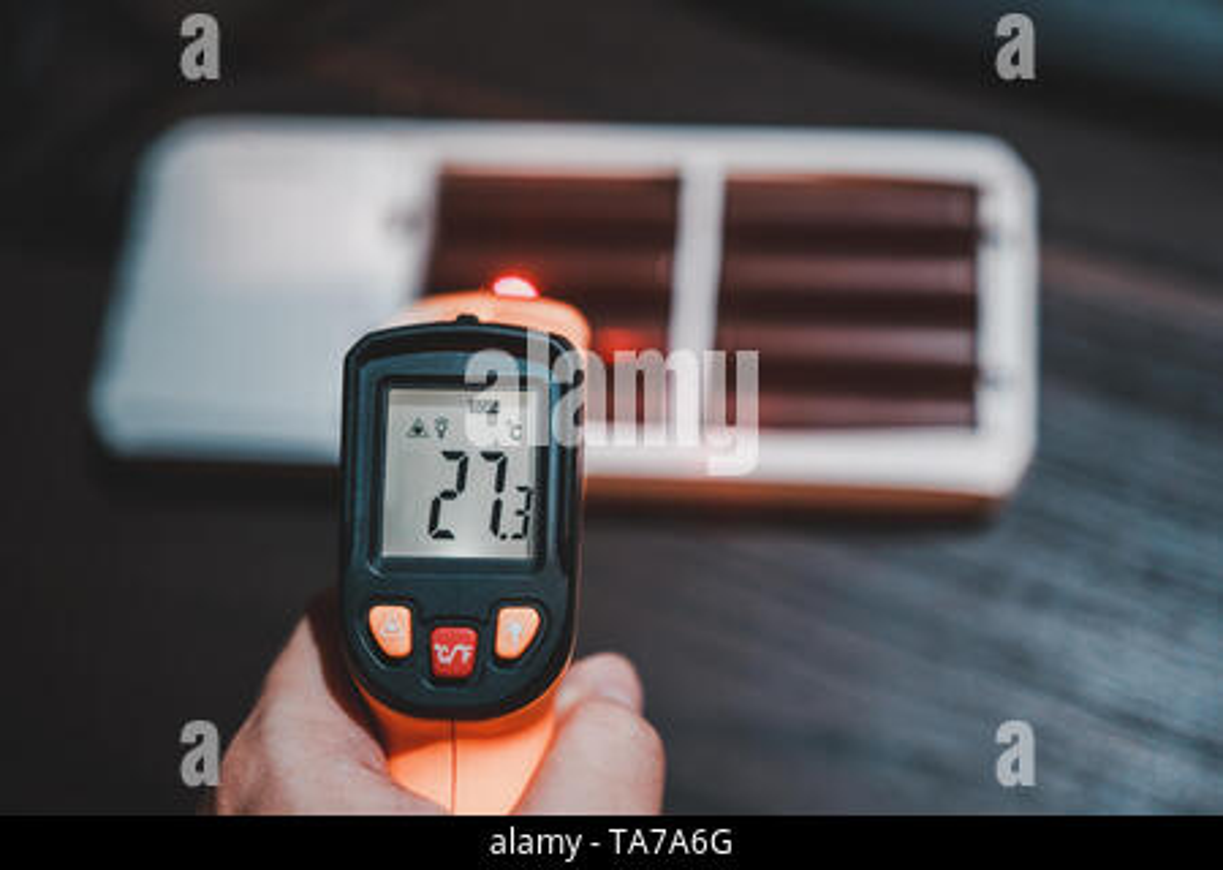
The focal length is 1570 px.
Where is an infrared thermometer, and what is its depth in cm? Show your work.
Position in the image: (466, 539)
Edge pixels: (455, 811), (471, 294)
Size in pixels = sqrt((471 - 455)**2 + (811 - 294)**2) = 517 px
Physical size ~ 9.1 cm
Depth = focal length * physical size / size in pixels = 1570 * 9.1 / 517 = 27.6 cm
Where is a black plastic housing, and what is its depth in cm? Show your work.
Position in the image: (452, 575)
Edge pixels: (436, 324), (468, 719)
Size in pixels = sqrt((468 - 436)**2 + (719 - 324)**2) = 396 px
Physical size ~ 7.0 cm
Depth = focal length * physical size / size in pixels = 1570 * 7.0 / 396 = 27.8 cm
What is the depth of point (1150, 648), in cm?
36.9
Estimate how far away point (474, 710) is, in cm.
27.5
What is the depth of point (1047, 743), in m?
0.361
